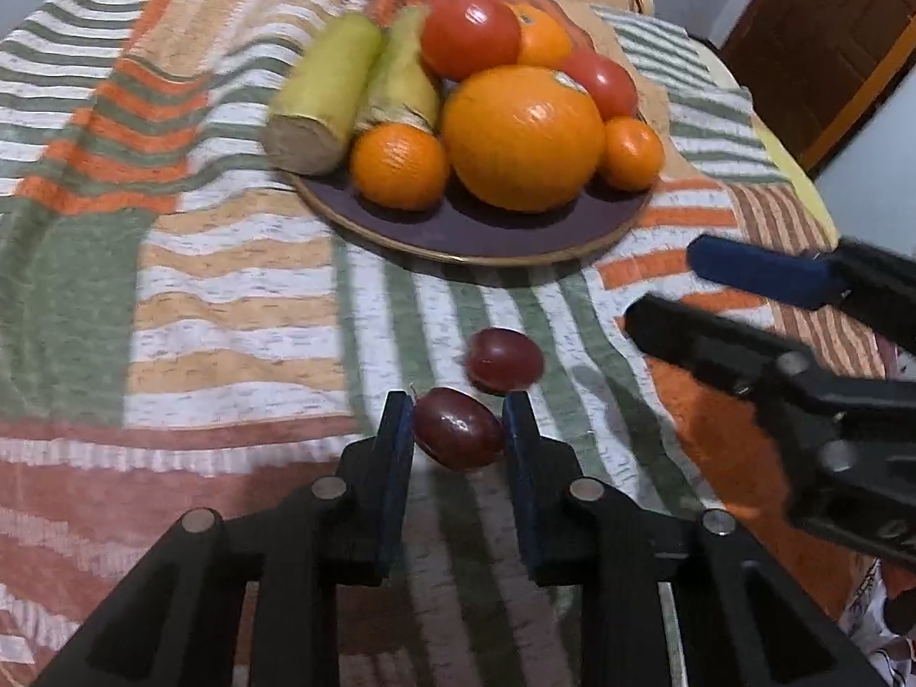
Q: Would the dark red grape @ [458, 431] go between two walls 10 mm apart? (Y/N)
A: N
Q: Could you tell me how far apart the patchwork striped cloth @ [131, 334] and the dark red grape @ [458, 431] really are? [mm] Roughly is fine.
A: 123 mm
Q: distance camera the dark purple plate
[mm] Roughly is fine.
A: 174 mm
